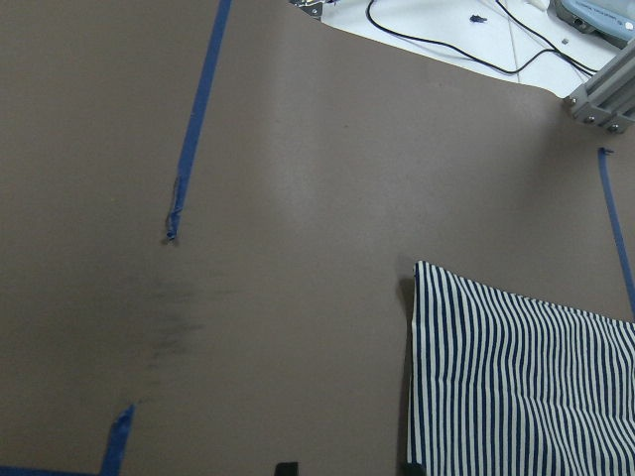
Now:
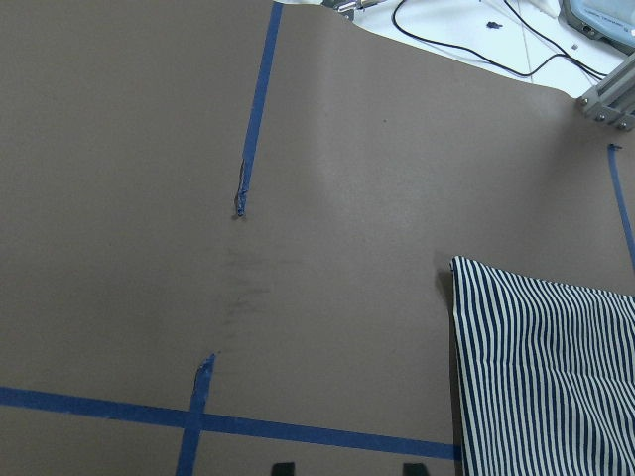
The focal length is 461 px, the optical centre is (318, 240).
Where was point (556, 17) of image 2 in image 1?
[545, 9]
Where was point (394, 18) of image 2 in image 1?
[368, 12]
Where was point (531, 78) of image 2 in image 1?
[517, 76]
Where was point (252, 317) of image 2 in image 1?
[180, 359]
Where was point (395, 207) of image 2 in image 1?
[355, 225]
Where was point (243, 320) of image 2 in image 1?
[169, 363]
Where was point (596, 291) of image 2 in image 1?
[581, 312]
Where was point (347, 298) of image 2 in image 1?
[295, 333]
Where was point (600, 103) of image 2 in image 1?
[589, 103]
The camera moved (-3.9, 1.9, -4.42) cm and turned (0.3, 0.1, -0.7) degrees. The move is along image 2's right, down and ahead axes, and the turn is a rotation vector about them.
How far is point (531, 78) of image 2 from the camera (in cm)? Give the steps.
In image 1: (517, 76)
Lens distortion: small
Corrected for the turn = (517, 76) rotated by (-0.3, -0.1, 0.7) degrees = (518, 81)
Parallax in x = 518 - 531 = -13 px
Pixels from centre = 518 - 318 = 200 px
Depth = (focal length * move right - pixels from centre * move ahead) / parallax = (461 * (-3.9) - 200 * (-4.42)) / (-13) = (-1797.9 - (-884)) / (-13) = -913.9 / (-13) = 70.3 cm
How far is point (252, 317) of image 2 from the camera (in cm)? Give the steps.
In image 1: (180, 359)
Lens distortion: small
Corrected for the turn = (180, 359) rotated by (-0.3, -0.1, 0.7) degrees = (177, 360)
Parallax in x = 177 - 252 = -75 px
Pixels from centre = 177 - 318 = -141 px
Depth = (focal length * move right - pixels from centre * move ahead) / parallax = (461 * (-3.9) - (-141) * (-4.42)) / (-75) = (-1797.9 - 623.22) / (-75) = -2421.12 / (-75) = 32.3 cm
